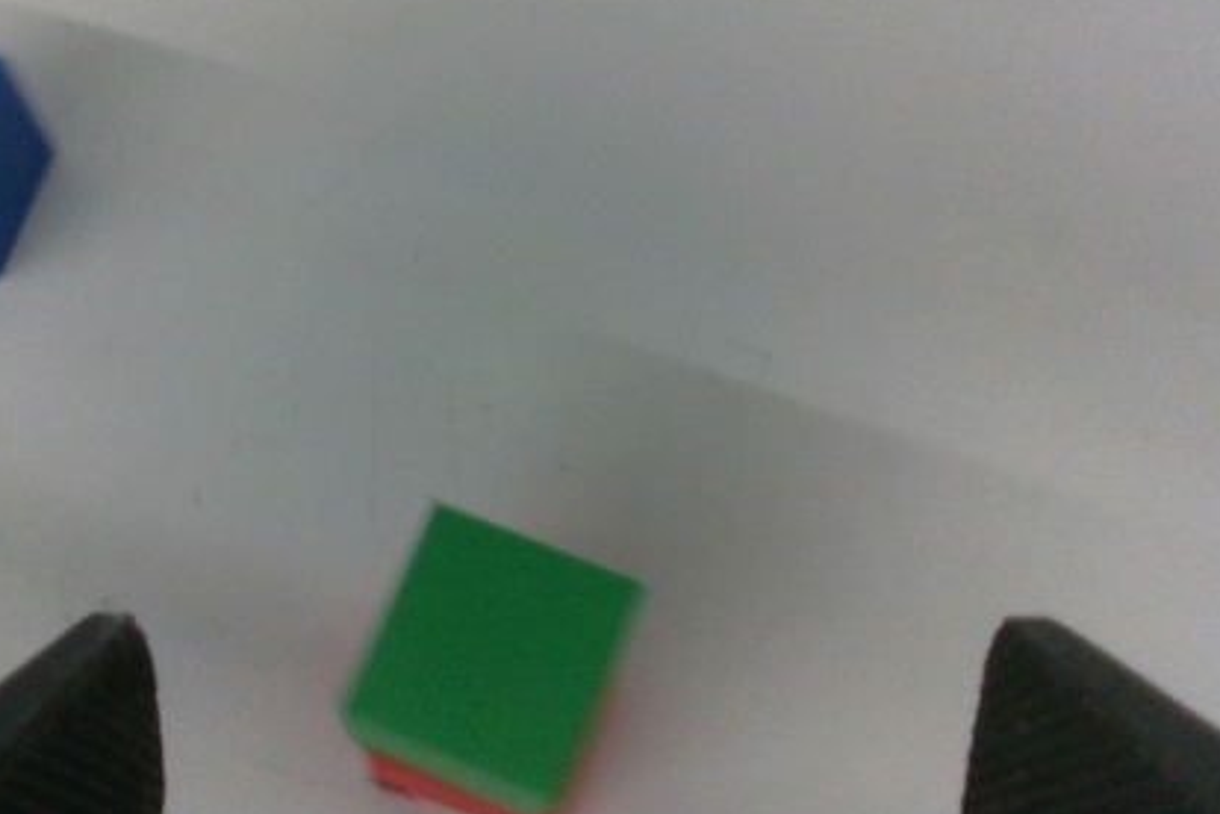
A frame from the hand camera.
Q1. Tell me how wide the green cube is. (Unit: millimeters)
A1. 47 mm

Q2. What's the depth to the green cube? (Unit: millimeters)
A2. 271 mm

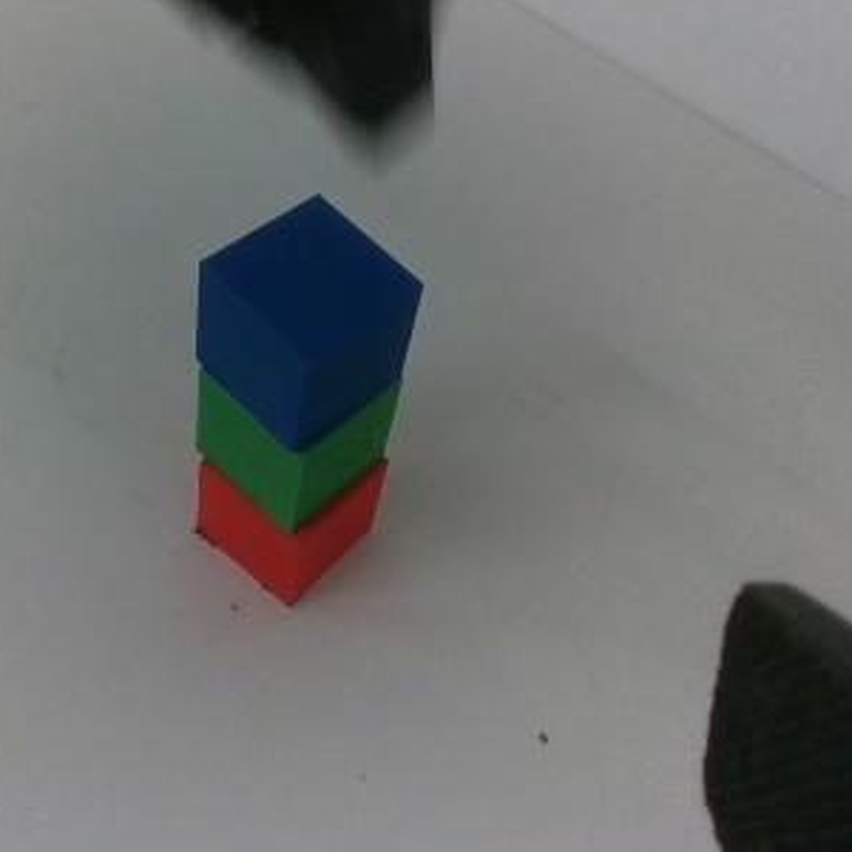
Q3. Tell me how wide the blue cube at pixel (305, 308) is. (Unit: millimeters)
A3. 69 mm

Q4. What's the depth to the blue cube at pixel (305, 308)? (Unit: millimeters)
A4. 390 mm

